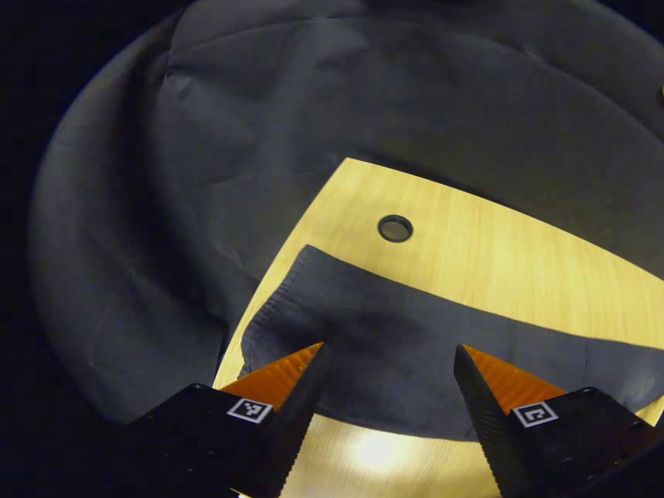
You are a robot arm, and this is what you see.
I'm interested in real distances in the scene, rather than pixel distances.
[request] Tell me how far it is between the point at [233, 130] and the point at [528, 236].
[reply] Around 560mm, point to point.
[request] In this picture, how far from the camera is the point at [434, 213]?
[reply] That's 330mm.
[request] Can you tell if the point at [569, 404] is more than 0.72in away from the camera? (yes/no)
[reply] yes
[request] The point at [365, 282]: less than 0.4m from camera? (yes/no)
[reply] yes
